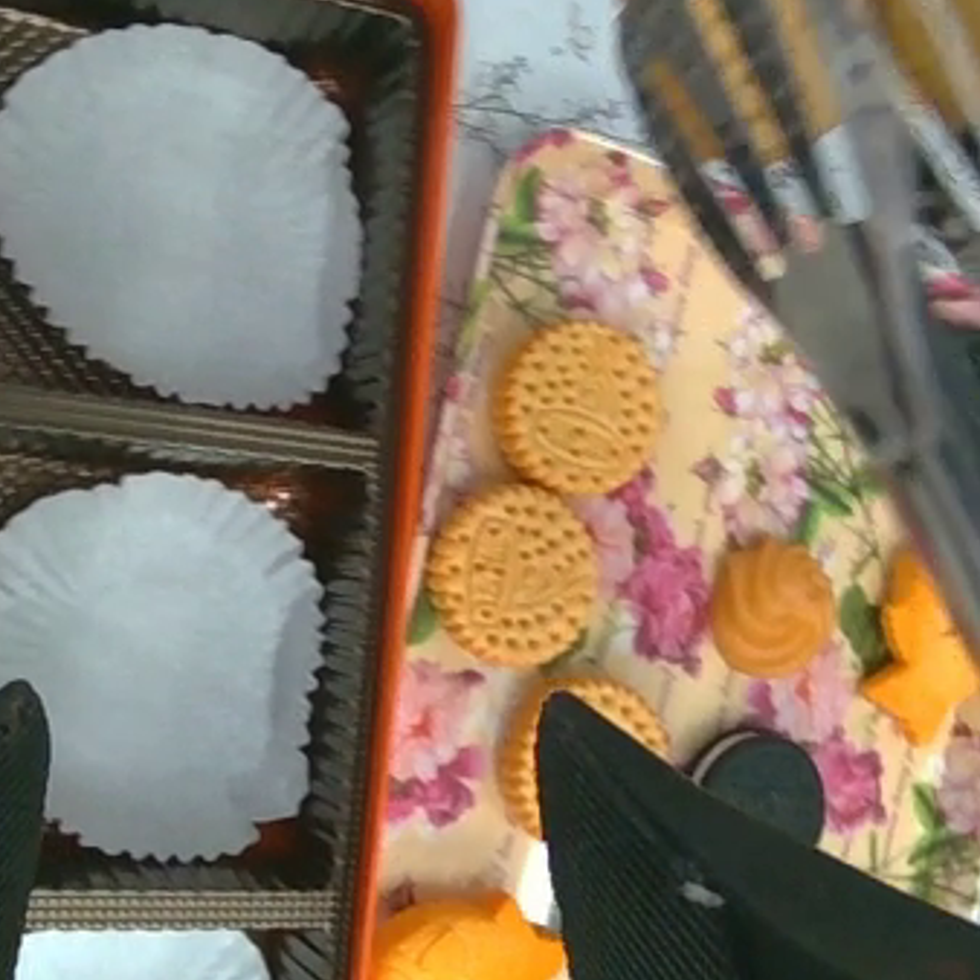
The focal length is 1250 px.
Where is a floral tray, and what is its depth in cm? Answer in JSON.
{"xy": [592, 250], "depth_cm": 34.9}
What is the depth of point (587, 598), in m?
0.34
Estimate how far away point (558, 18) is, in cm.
34.5
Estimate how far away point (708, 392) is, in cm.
36.1
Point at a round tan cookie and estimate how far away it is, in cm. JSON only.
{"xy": [517, 555], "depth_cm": 32.9}
